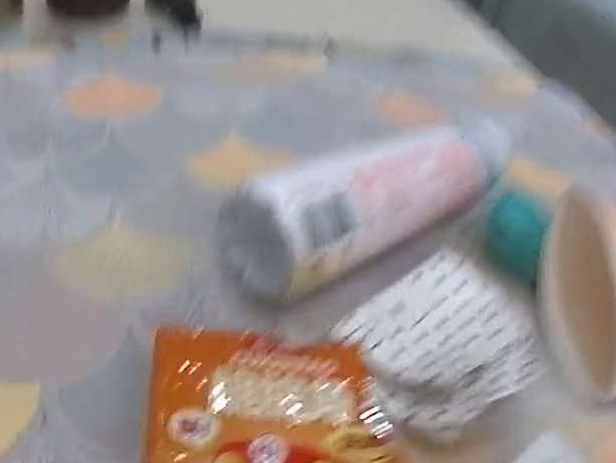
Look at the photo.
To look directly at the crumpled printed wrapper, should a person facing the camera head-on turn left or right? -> Left
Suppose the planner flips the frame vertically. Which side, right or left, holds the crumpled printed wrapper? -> Right
